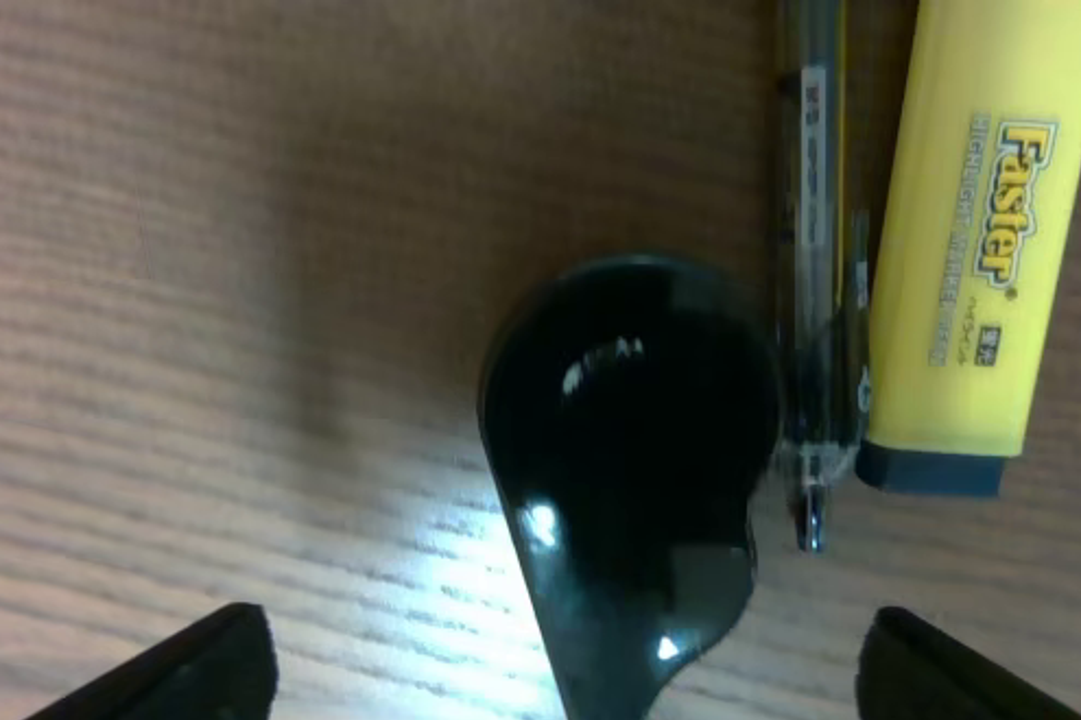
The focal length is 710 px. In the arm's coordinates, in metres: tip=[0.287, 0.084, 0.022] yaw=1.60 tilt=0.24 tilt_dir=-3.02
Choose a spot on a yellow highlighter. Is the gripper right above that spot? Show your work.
Yellow highlighter: at (1007, 55)
Spot straight below the gripper: (557, 587)
Error right in the picture ≈ 0.059 m
Error up in the picture ≈ 0.078 m
Picture right, in the arm's axes = (cos(yaw), sin(yaw)) = (cos(1.60), sin(1.60)) = (-0.029, 1.000)
Picture up, in the arm's axes = (-sin(yaw), cos(yaw)) = (-1.000, -0.029)
Move = error right * picture right + error up * picture up = 0.059 * (-0.029, 1.000) + 0.078 * (-1.000, -0.029) = (-0.080, 0.057) m
New position = tip + move = (0.287, 0.084) + (-0.080, 0.057) = (0.207, 0.141) m
Distance to move = sqrt((-0.080)^2 + 0.057^2) = 0.098 m
Lined up (within 0.02 m)? 0.098 >= 0.02, so no
